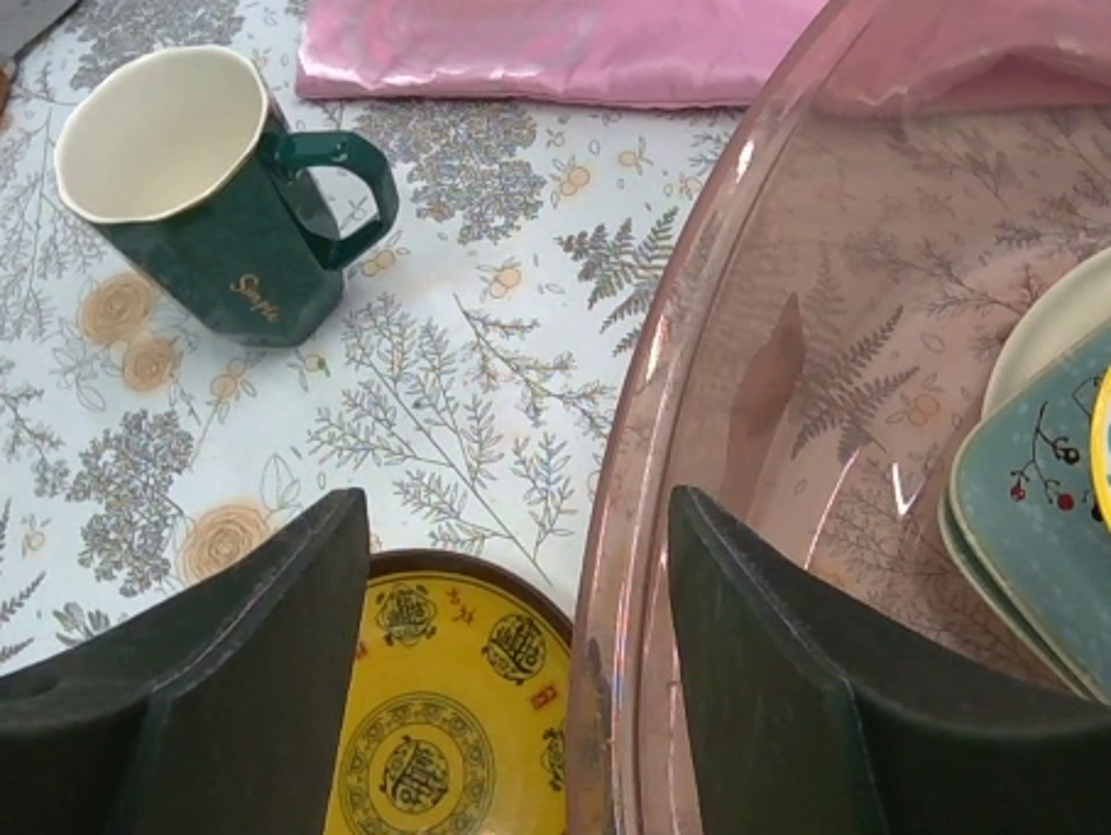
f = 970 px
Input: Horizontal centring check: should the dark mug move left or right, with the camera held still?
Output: Right
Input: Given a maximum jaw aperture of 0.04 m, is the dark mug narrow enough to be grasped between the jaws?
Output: No
